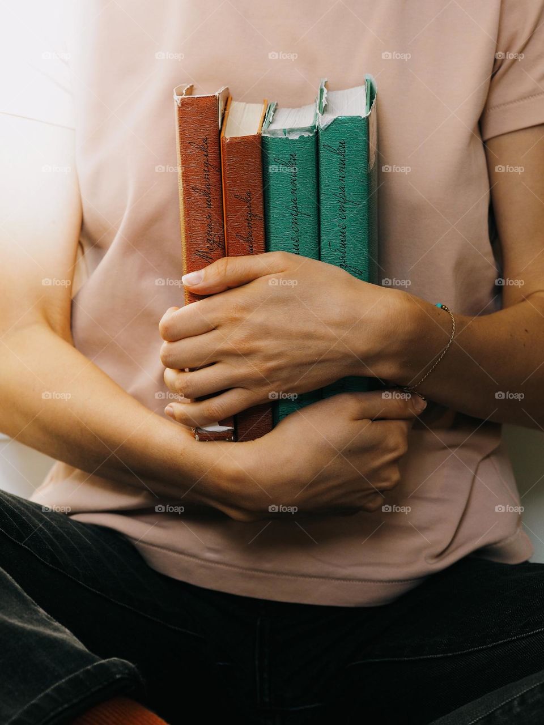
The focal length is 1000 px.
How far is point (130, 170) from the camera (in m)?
0.63
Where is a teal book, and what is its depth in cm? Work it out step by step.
Pixel: (292, 201)
Edges: (289, 109), (292, 412)
Size in pixels = sqrt((292 - 289)^2 + (412 - 109)^2) = 303 px
Real size ≈ 16.8 cm
Depth = focal length * real size / size in pixels = 1000 * 16.8 / 303 = 55.4 cm
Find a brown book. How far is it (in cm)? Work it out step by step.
Pixel: (200, 198)
Edges: (191, 85), (212, 439)
Size in pixels = sqrt((212 - 191)^2 + (439 - 85)^2) = 355 px
Real size ≈ 19.6 cm
Depth = focal length * real size / size in pixels = 1000 * 19.6 / 355 = 55.2 cm
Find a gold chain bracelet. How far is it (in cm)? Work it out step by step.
Pixel: (440, 357)
Edges: (416, 394), (453, 315)
Size in pixels = sqrt((453 - 416)^2 + (394 - 315)^2) = 87 px
Real size ≈ 5.2 cm
Depth = focal length * real size / size in pixels = 1000 * 5.2 / 87 = 59.8 cm
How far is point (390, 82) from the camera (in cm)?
62.0
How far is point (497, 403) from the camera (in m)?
0.63
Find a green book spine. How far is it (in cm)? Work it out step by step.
Pixel: (350, 204)
Edges: (348, 391), (368, 78)
Size in pixels = sqrt((368 - 348)^2 + (391 - 78)^2) = 314 px
Real size ≈ 17.5 cm
Depth = focal length * real size / size in pixels = 1000 * 17.5 / 314 = 55.7 cm
